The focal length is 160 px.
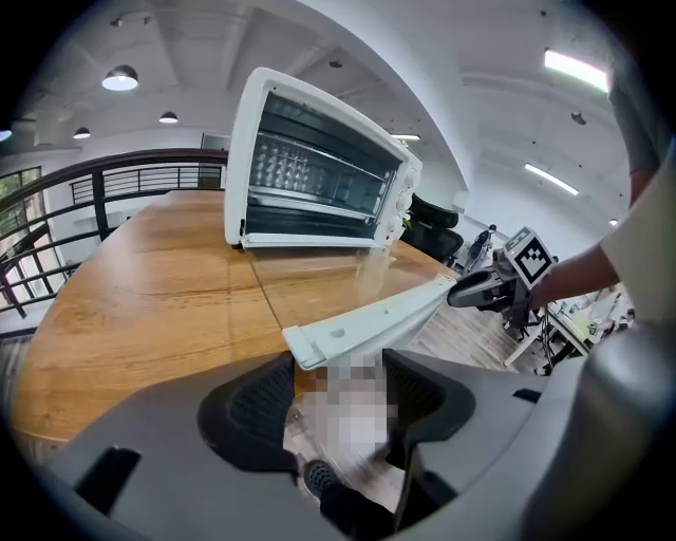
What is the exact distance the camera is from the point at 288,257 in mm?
275

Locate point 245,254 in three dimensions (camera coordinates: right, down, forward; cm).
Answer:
(-15.2, -3.1, 24.5)

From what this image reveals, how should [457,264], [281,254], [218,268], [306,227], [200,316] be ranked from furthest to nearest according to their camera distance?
[457,264]
[306,227]
[281,254]
[218,268]
[200,316]

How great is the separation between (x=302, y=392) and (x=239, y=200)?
0.783ft

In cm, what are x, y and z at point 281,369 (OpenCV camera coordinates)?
(-2.8, 4.8, 7.1)

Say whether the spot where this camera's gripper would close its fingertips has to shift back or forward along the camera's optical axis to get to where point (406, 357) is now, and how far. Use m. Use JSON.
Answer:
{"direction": "back", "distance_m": 0.036}

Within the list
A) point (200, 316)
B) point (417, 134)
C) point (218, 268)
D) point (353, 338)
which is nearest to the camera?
point (353, 338)

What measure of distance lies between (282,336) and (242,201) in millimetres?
190

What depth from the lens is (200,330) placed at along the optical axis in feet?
0.38

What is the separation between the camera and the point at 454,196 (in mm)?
3699

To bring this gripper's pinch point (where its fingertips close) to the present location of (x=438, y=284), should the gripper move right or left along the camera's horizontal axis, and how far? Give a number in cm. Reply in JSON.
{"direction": "right", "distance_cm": 16.4}

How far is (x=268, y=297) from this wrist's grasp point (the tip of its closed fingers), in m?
0.12

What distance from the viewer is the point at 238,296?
0.17 metres

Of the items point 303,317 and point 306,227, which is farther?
point 306,227

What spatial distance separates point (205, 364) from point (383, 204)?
0.44 metres

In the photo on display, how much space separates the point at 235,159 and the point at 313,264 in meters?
0.20

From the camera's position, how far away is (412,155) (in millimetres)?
314

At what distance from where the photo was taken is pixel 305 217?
32.5 cm

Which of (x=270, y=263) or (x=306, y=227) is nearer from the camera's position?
(x=270, y=263)

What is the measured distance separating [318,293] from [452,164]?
12.654 ft

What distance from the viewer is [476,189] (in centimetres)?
322.4

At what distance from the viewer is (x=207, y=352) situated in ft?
0.34

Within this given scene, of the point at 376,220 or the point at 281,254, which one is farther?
the point at 376,220

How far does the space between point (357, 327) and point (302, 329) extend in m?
0.04

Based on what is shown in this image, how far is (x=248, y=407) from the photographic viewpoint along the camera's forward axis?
4.7 cm

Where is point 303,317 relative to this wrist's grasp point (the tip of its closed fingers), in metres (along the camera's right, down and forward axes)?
(-0.044, -0.004, 0.059)

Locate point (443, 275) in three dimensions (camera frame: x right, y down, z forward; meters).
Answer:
(0.353, 0.008, 0.474)
